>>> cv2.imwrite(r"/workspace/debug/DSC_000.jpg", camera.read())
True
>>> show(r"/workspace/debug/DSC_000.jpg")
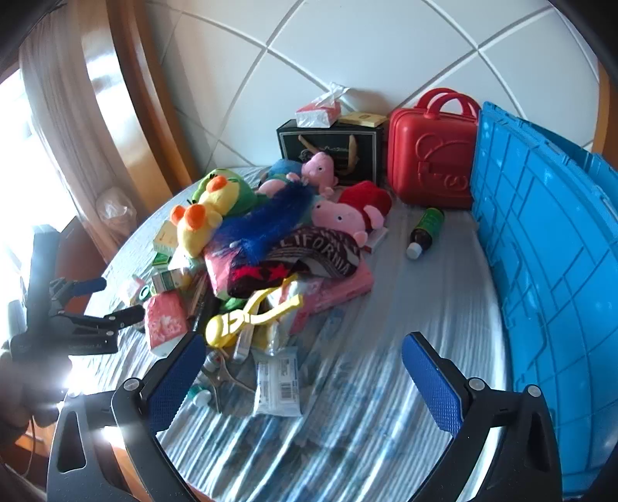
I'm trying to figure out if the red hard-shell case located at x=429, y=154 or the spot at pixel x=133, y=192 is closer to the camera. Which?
the red hard-shell case located at x=429, y=154
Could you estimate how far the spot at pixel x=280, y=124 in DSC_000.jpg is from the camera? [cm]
~70.0 cm
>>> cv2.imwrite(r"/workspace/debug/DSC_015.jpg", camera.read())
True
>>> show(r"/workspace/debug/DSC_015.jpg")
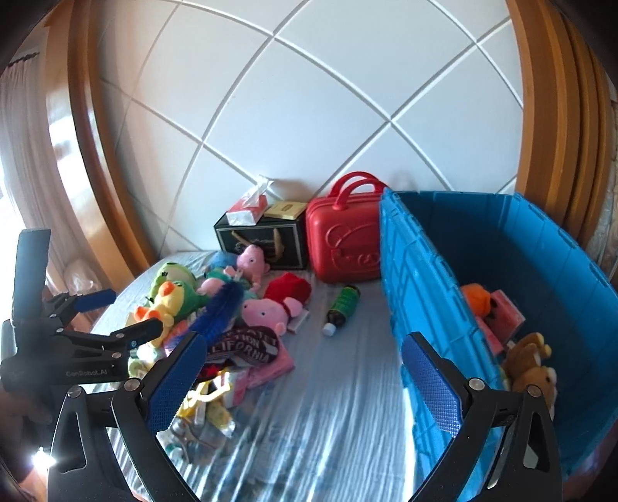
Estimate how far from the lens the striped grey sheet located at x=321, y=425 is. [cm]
~38.0 cm
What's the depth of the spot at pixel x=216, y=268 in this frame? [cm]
~69.5 cm
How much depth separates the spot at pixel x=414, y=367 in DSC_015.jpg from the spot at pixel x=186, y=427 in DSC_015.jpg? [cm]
~25.6 cm
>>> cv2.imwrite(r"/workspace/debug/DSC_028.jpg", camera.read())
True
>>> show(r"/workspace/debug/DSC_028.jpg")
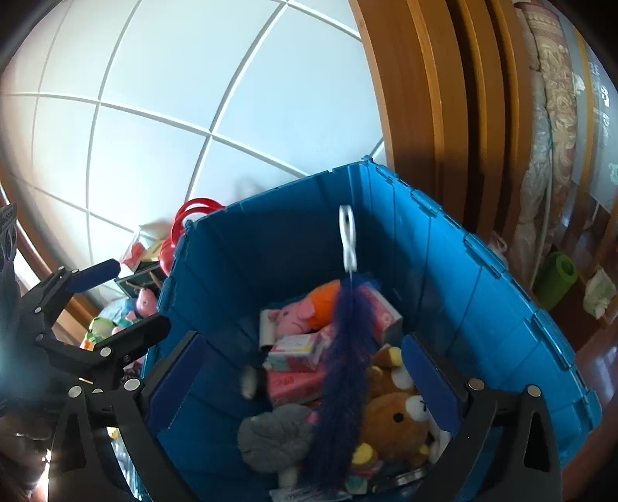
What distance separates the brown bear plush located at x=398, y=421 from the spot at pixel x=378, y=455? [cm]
~5.6 cm
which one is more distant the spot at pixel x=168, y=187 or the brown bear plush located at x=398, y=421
the spot at pixel x=168, y=187
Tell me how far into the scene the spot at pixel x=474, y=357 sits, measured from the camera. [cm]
~23.2 cm
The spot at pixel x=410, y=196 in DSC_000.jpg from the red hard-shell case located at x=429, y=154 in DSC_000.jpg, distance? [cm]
~12.1 cm
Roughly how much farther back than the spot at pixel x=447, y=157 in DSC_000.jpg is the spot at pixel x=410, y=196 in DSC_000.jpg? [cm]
~10.2 cm
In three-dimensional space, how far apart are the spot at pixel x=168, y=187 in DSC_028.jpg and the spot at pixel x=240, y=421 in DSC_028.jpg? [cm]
~66.1 cm
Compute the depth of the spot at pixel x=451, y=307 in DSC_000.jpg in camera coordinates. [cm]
~35.5 cm
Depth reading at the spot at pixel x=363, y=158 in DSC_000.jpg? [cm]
~56.9 cm
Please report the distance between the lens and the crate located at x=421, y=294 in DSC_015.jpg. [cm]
~28.2 cm
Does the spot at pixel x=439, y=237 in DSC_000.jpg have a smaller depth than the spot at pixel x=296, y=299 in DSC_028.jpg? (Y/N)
Y
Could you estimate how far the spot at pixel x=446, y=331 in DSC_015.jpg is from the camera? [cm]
~21.1 cm
